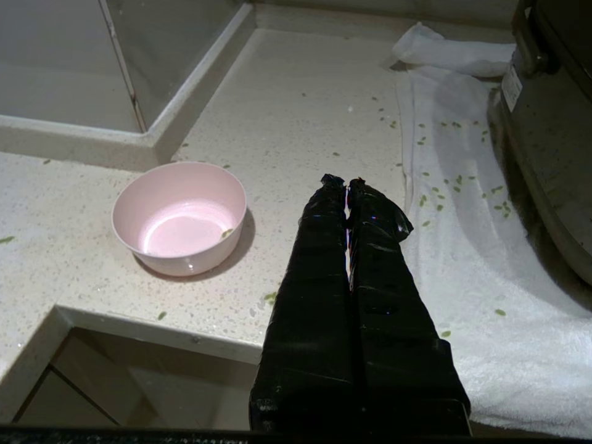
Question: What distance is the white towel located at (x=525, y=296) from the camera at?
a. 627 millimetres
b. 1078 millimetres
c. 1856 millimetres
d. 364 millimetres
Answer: d

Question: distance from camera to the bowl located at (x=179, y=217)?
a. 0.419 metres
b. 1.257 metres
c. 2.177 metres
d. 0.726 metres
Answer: a

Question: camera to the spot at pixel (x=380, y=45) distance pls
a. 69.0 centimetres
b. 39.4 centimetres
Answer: a

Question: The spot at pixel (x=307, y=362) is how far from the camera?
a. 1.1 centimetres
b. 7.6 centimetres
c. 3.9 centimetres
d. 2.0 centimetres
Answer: b

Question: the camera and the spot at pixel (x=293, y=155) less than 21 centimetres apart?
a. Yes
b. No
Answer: b

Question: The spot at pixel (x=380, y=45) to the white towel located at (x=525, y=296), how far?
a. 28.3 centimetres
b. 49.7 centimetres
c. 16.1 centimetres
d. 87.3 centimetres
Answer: b

